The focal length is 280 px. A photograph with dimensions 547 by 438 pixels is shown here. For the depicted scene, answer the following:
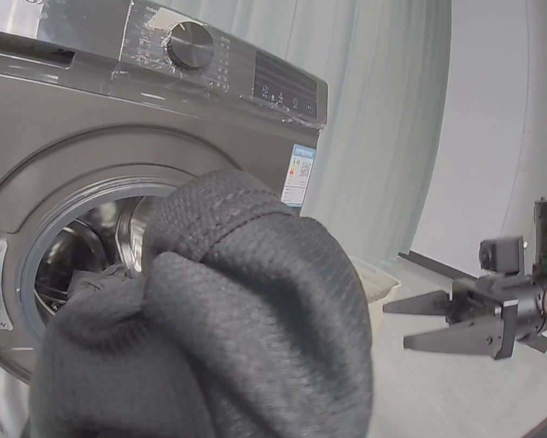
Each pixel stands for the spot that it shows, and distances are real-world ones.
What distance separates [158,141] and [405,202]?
2112 mm

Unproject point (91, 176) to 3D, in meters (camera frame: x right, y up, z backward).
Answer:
(-0.203, 0.041, -0.269)

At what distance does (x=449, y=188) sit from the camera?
7.453 ft

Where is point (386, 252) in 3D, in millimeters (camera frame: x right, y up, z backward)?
(861, -275, -2161)

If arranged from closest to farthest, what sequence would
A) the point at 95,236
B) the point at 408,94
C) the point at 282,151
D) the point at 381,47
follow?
the point at 282,151 → the point at 95,236 → the point at 381,47 → the point at 408,94

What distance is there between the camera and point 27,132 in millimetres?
197

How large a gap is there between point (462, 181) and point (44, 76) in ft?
8.884

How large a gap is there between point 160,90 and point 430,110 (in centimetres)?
226.6

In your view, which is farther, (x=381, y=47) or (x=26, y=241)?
(x=381, y=47)

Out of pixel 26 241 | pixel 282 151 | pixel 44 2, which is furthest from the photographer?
pixel 282 151

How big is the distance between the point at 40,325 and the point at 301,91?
0.517 metres

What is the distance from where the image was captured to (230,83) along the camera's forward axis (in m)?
0.329

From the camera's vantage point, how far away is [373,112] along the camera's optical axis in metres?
1.395

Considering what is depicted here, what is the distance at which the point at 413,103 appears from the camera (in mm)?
1717

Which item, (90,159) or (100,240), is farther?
(100,240)

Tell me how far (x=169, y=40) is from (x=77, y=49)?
10.3cm

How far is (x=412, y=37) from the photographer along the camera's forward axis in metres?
1.507

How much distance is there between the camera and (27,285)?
25.3cm

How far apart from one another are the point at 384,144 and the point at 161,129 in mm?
1526

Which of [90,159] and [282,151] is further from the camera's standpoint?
[282,151]

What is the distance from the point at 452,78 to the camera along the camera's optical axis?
2110 millimetres

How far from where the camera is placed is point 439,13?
5.803 ft

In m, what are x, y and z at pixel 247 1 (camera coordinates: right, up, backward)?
(-0.055, 0.700, -0.736)
